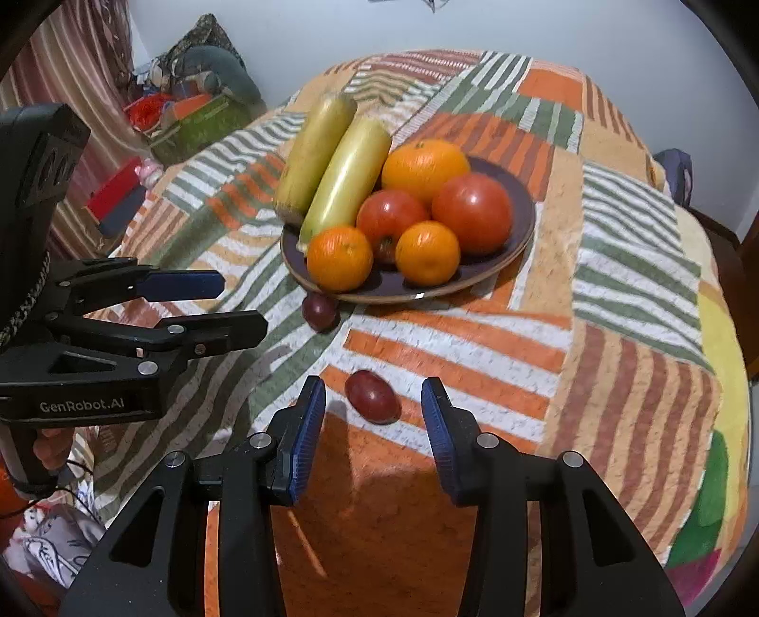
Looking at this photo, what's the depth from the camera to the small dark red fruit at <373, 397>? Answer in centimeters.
12.5 cm
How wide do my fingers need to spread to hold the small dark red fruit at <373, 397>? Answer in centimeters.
1.8 cm
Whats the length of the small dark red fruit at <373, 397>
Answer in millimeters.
29 mm
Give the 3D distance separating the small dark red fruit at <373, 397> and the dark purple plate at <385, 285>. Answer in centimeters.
6.7 cm
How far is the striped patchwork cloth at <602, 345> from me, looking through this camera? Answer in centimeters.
11.8 cm
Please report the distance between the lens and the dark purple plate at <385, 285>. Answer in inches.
6.5 in
